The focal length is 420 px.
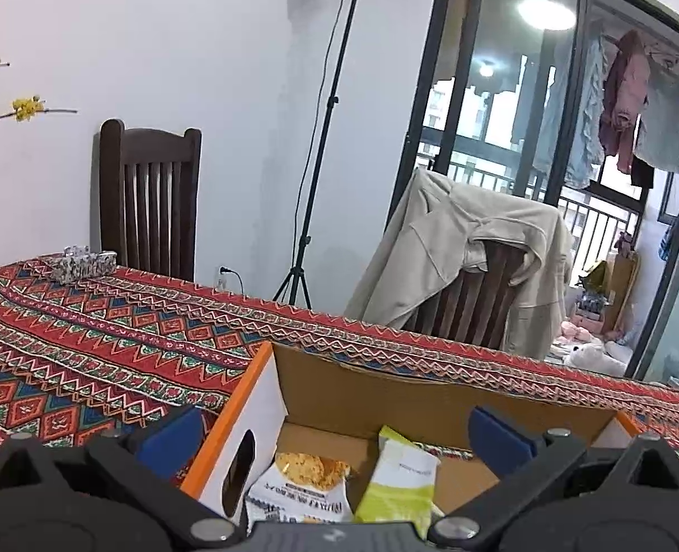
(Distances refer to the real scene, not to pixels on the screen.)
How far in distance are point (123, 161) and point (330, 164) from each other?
107.1 centimetres

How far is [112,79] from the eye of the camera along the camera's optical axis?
631 millimetres

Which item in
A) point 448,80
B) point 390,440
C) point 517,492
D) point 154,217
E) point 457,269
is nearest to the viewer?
point 517,492

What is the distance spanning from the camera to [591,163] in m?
2.160

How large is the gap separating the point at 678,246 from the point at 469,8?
1682 mm

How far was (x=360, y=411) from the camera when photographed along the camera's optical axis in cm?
32.6

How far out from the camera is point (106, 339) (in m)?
0.385

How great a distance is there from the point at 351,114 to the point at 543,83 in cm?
99.4

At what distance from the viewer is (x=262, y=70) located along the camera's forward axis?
1.431 metres

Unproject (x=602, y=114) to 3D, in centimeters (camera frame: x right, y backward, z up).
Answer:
(174.2, -225.1, 111.0)

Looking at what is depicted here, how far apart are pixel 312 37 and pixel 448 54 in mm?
631

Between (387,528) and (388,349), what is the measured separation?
462 millimetres

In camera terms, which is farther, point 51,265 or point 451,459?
point 51,265

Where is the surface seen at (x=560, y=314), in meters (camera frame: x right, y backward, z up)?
(0.592, -1.009, -0.094)

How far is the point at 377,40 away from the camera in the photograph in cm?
157.4

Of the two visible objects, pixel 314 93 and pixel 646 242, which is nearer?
pixel 314 93

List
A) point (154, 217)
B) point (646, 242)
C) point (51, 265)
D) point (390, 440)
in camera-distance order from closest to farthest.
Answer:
point (390, 440) → point (51, 265) → point (154, 217) → point (646, 242)

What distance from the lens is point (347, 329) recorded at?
546mm

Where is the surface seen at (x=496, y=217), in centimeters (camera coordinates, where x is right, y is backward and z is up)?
(41.3, -104.8, 15.9)

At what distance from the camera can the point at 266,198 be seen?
1.829 metres

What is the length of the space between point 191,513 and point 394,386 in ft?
0.892

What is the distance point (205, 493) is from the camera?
0.170 m

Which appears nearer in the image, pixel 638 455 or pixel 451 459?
pixel 638 455
